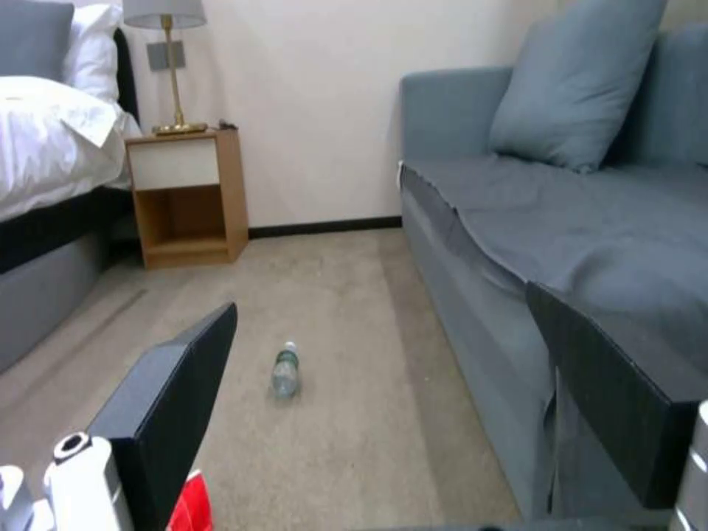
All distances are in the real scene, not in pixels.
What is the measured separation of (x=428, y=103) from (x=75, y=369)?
4.911 ft

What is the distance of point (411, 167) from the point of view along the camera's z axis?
128.6 centimetres

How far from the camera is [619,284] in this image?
0.40 m

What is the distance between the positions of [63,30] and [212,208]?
0.78m

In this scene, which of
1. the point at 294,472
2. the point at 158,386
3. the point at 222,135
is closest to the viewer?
the point at 158,386

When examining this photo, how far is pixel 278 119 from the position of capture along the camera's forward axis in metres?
1.81

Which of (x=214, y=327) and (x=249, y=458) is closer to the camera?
(x=214, y=327)

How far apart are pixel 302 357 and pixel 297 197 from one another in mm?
1044

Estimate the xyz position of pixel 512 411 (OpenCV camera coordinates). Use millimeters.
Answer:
(232, 165, 527)

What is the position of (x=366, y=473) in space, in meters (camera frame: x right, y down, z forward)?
(0.024, 0.281, 0.640)

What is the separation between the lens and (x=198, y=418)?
96mm

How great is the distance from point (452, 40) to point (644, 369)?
1903 mm

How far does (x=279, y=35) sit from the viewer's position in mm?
1730

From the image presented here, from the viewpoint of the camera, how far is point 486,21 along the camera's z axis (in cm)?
173.3

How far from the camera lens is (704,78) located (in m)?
0.92

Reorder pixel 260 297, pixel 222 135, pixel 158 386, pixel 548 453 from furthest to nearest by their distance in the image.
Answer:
pixel 222 135 → pixel 260 297 → pixel 548 453 → pixel 158 386

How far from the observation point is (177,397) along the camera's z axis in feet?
0.28

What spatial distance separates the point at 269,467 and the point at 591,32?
4.130 ft

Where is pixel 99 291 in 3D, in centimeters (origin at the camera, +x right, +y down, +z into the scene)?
(-101.4, 9.1, 144.3)

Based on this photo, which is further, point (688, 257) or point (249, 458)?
point (249, 458)

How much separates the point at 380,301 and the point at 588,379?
1.12 m

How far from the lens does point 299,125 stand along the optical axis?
1821 mm
